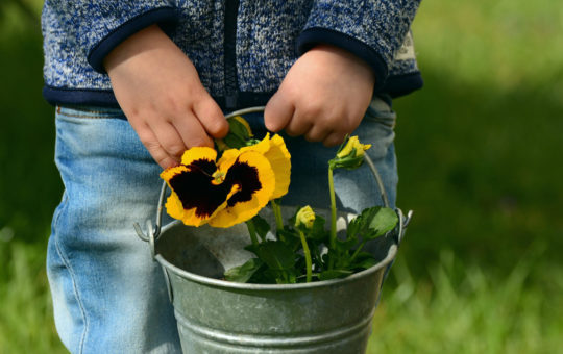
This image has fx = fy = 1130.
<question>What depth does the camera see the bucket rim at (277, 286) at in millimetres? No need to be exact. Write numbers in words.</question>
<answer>seven hundred forty-seven millimetres</answer>
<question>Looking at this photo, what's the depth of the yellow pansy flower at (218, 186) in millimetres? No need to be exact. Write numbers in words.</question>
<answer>seven hundred seventy millimetres</answer>
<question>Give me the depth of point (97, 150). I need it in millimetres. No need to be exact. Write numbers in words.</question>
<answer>nine hundred twenty-one millimetres</answer>
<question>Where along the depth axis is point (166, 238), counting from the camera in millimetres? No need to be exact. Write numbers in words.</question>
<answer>eight hundred sixty millimetres</answer>
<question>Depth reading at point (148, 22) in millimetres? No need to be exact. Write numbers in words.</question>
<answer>eight hundred twenty-six millimetres</answer>
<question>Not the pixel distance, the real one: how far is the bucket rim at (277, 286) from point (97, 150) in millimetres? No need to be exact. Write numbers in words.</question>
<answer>two hundred forty-seven millimetres</answer>
